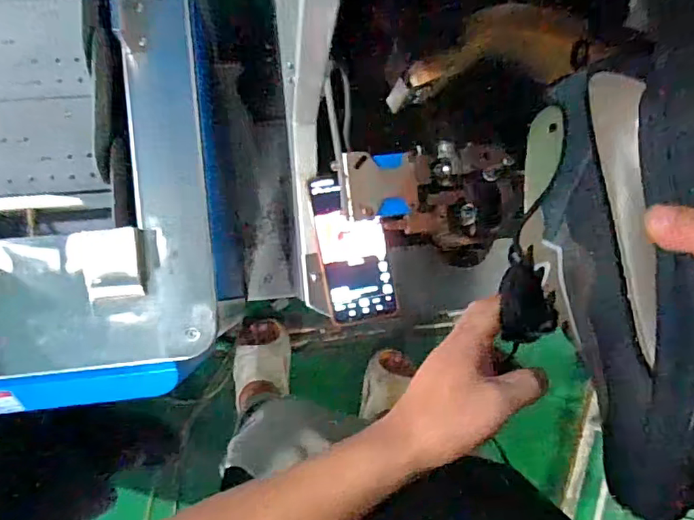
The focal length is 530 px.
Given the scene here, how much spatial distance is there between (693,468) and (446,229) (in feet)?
1.061

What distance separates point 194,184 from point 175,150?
4.7 cm

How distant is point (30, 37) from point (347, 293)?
522mm

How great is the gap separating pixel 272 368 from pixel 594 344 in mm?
1063

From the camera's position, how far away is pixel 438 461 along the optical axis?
1.148 feet

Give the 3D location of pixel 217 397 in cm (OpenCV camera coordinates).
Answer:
(-31.1, 33.0, 126.4)

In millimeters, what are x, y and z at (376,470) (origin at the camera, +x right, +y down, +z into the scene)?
(20, 138, 344)

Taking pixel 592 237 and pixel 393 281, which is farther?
pixel 393 281

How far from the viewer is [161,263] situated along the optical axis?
0.639 metres

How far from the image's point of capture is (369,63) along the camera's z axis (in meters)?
0.489

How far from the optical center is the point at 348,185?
0.450 meters

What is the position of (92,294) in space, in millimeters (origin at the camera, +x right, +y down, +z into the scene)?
(-296, 40, 621)

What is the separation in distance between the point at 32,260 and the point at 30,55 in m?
0.273

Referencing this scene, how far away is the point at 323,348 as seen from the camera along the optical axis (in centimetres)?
137.1

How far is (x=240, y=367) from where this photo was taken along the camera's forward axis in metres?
1.301

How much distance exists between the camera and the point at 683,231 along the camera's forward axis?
31.1cm

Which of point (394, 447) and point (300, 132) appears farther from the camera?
point (300, 132)

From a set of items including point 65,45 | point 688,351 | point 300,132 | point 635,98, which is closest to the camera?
point 688,351

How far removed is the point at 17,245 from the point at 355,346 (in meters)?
0.873

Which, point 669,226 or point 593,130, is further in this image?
point 593,130

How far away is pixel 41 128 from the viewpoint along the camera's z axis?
698 mm

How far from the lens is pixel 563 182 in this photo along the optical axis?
38.7cm

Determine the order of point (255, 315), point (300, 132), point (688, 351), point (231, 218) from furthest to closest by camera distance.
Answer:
point (255, 315) > point (231, 218) > point (300, 132) > point (688, 351)
